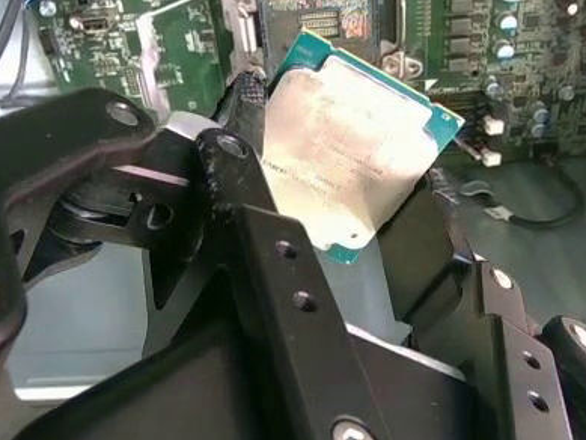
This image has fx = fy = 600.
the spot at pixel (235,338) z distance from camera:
77 mm
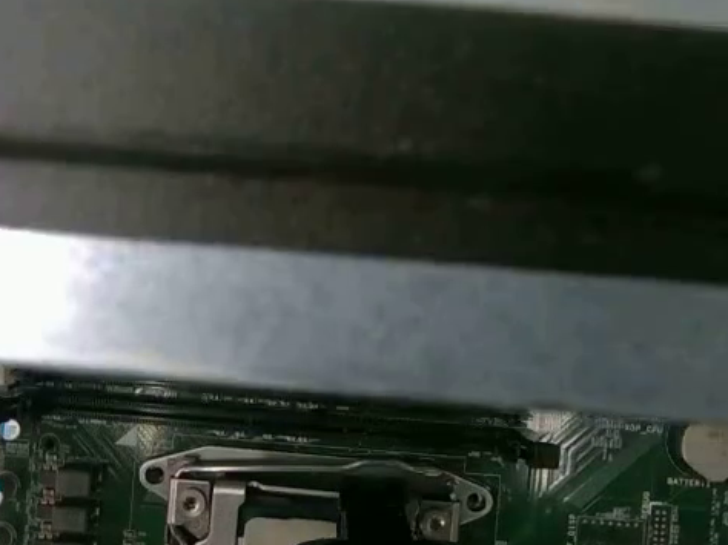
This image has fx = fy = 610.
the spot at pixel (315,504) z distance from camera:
171 mm
